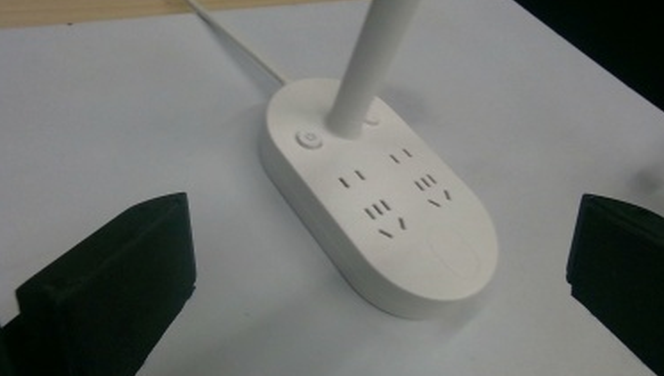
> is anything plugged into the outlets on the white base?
no, the outlets on top are all empty.
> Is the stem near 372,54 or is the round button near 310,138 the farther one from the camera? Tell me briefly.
Farther: the round button
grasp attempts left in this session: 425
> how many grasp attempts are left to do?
425 grasp attempts
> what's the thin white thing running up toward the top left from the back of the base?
a power cord
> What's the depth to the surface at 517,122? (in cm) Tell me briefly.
Close to 37.7 centimetres.
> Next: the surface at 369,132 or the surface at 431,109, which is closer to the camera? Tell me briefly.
the surface at 369,132
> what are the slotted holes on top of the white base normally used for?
plugging in electrical devices
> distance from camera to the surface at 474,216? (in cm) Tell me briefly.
24.0 centimetres or so.
